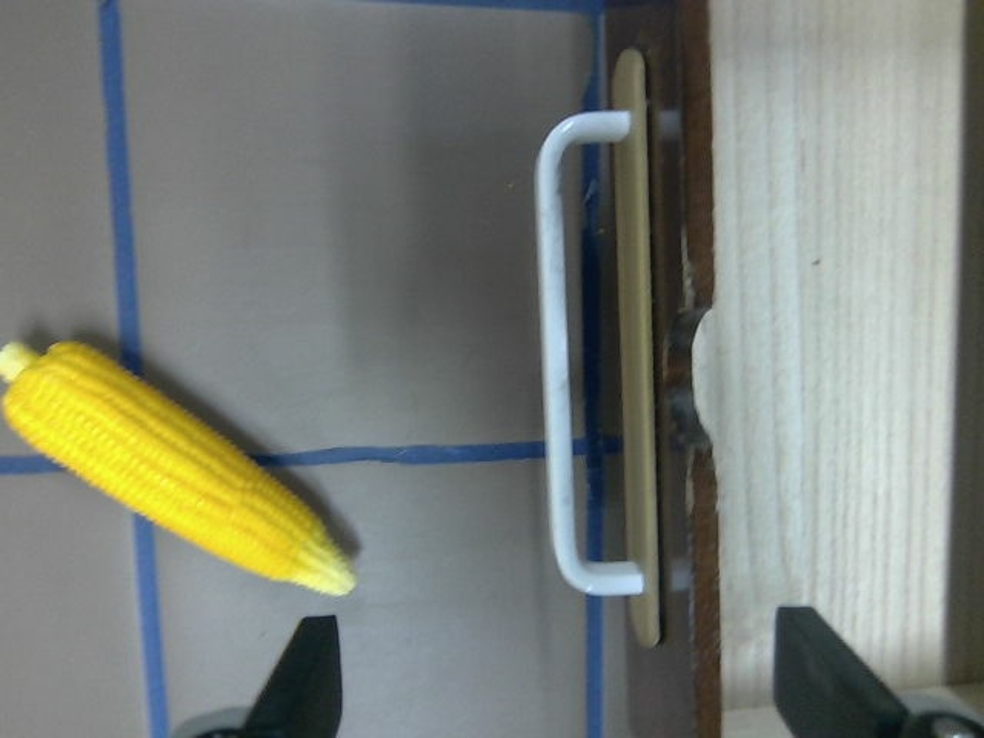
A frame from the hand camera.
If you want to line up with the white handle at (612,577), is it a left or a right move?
Right.
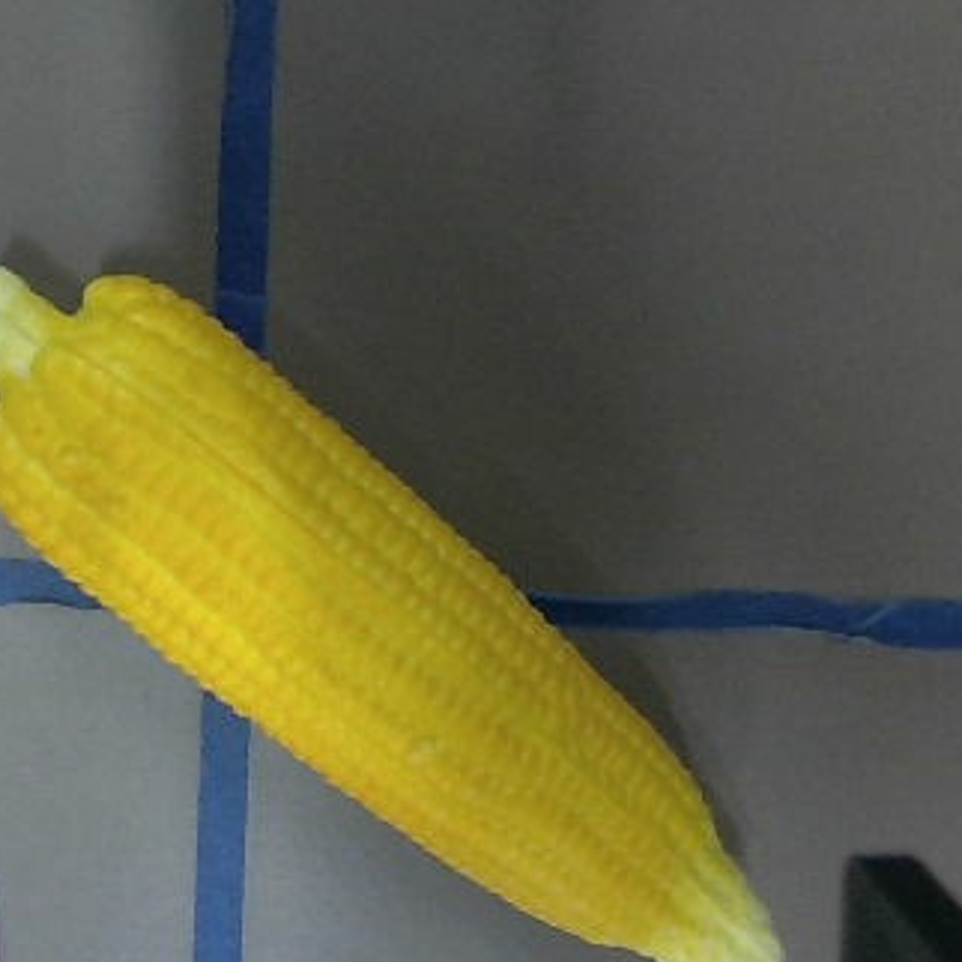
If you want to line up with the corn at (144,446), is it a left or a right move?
Left.
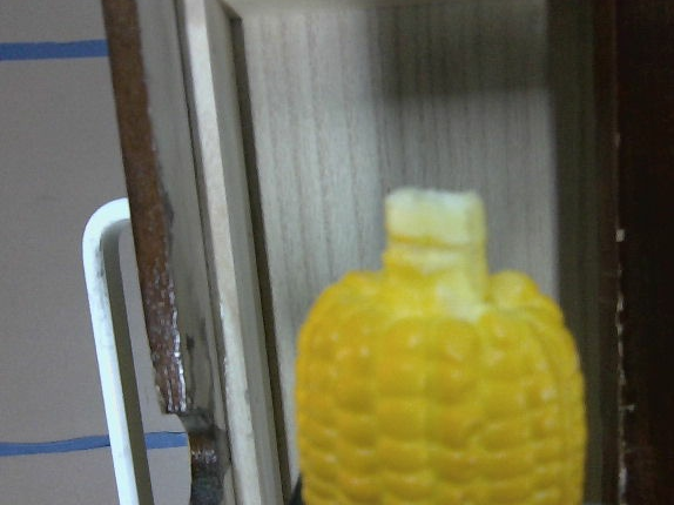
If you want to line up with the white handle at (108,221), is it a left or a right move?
Left.
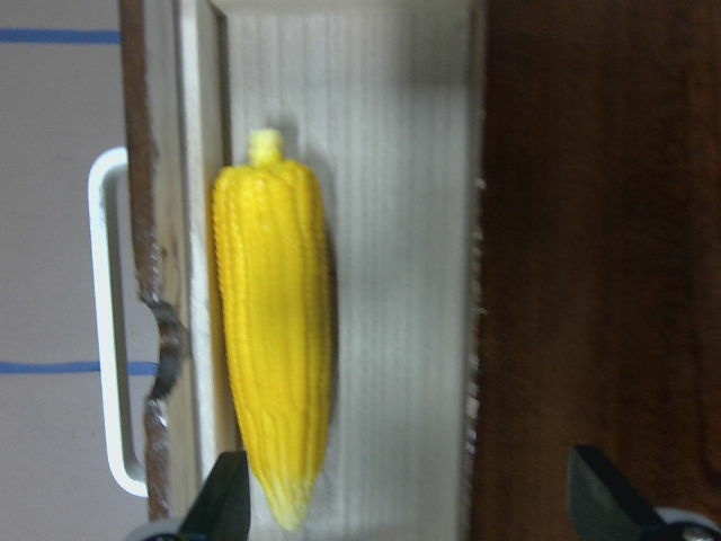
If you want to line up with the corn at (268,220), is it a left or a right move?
Left.
